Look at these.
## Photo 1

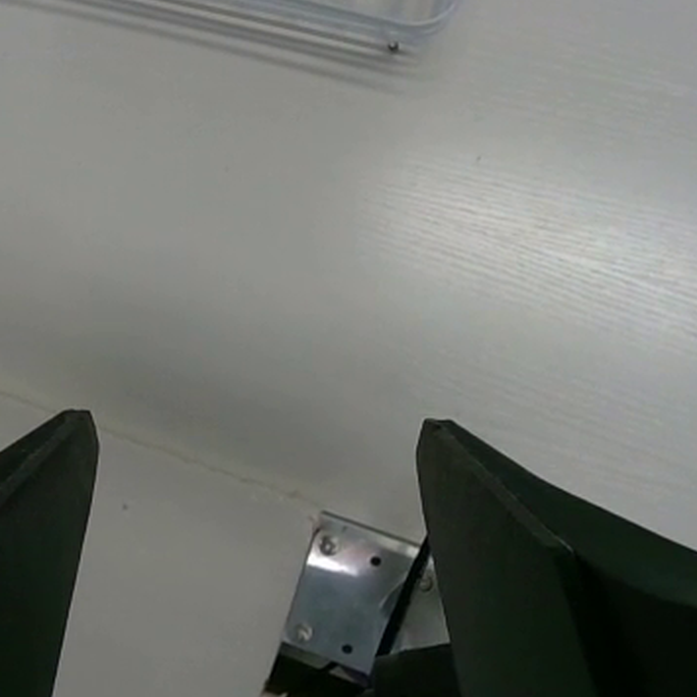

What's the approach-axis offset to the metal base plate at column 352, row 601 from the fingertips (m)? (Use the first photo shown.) 0.092
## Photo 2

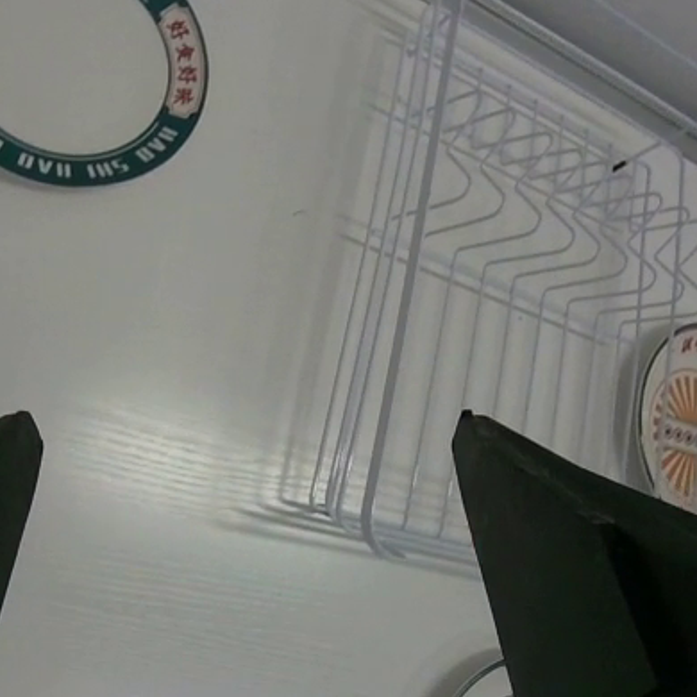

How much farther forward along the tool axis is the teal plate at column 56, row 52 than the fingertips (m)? 0.335
